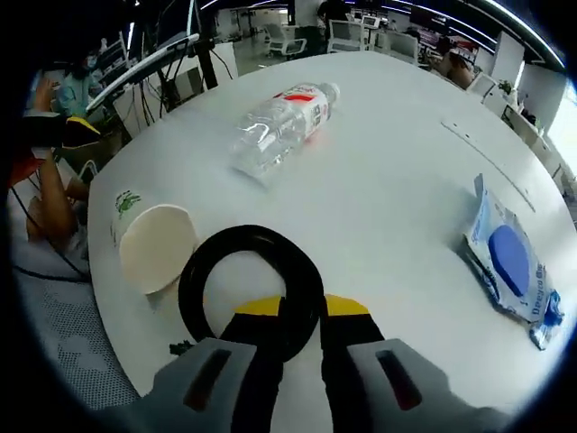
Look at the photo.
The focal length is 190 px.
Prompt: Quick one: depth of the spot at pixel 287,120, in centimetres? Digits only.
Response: 16.2

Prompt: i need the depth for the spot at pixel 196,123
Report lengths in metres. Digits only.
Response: 0.259

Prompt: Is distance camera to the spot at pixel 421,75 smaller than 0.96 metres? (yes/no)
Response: yes

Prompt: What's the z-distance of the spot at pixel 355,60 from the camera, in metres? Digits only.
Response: 0.468

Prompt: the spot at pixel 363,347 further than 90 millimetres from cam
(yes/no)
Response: no

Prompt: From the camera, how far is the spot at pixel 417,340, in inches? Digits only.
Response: 3.8

